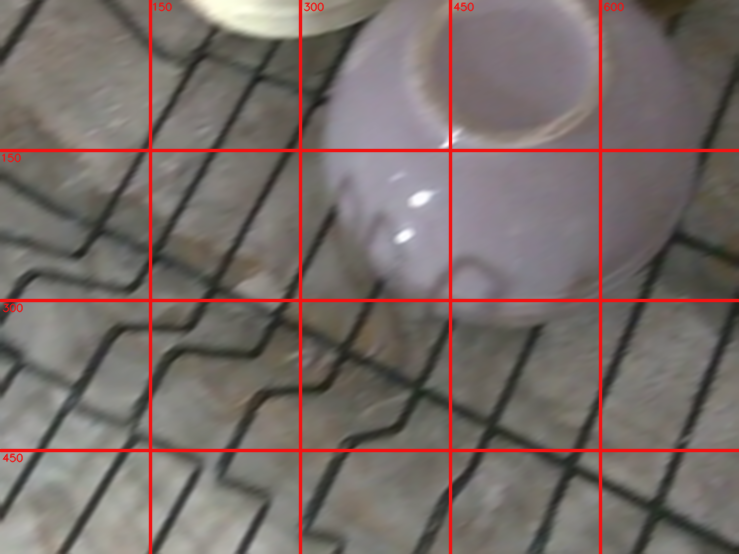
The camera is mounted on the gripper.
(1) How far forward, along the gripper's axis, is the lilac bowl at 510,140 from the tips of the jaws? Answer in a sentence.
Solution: It's 133 millimeters.
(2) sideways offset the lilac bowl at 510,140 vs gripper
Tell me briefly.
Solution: About 46 millimeters right, I think.
